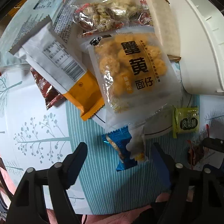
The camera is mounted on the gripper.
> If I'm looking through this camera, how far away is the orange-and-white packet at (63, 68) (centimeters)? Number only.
9.2
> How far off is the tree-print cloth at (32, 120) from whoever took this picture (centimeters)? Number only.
13.8
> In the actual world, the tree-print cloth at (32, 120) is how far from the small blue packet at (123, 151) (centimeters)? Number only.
15.1
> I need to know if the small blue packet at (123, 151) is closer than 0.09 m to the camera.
nope
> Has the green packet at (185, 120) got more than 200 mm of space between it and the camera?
nope
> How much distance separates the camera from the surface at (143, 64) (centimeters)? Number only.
9.7
